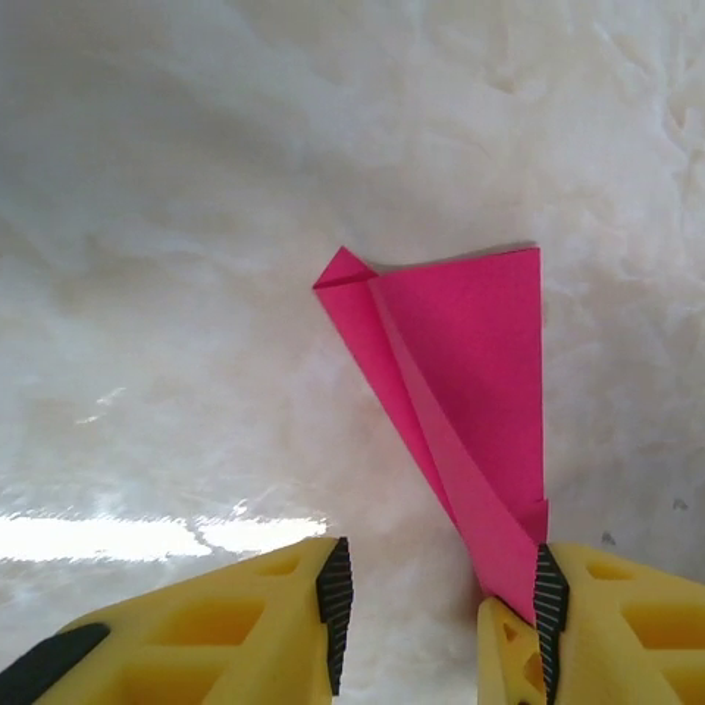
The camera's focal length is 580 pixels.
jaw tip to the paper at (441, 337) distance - 102 mm
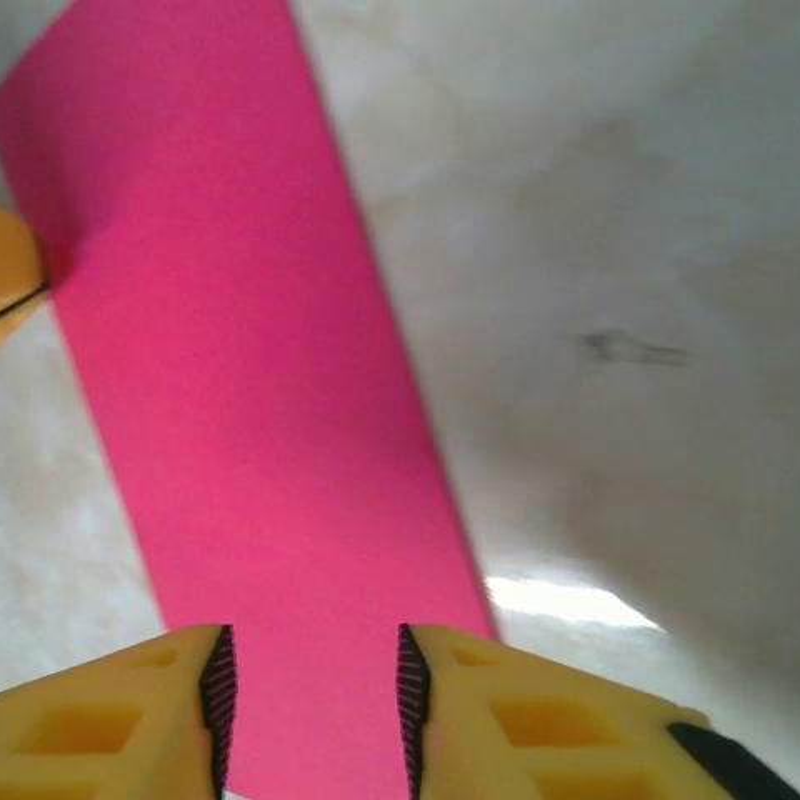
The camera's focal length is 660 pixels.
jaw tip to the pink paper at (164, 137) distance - 111 mm
